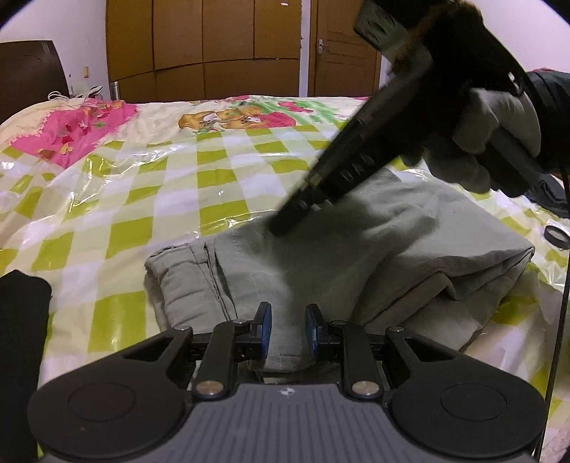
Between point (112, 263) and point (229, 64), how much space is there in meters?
2.265

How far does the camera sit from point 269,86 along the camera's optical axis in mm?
2060

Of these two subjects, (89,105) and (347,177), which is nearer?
(347,177)

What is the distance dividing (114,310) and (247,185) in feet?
0.741

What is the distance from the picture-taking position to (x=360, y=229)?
20.7 cm

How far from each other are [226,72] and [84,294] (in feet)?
7.530

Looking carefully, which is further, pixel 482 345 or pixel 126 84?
pixel 126 84

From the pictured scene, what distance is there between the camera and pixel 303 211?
7.04 inches

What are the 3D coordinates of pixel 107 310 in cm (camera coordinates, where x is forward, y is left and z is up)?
(18.8, 15.6, -5.5)

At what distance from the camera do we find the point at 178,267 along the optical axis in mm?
189

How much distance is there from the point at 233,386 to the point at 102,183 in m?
0.449

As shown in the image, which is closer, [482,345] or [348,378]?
[348,378]

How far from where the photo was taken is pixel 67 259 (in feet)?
0.738

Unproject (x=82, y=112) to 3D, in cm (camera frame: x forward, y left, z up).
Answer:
(63.3, 71.9, 47.4)

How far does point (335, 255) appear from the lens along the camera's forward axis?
0.195m

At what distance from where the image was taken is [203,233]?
264 millimetres

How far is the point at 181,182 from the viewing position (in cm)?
36.0

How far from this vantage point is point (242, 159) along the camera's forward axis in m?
0.429

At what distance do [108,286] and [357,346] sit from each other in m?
0.226

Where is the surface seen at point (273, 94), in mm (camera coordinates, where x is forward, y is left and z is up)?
(2114, 126, 1374)

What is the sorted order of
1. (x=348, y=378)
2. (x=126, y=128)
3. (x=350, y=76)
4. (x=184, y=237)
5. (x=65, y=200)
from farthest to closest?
(x=350, y=76)
(x=126, y=128)
(x=65, y=200)
(x=184, y=237)
(x=348, y=378)

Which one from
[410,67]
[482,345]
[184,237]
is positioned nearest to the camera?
[410,67]

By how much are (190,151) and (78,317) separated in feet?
1.244
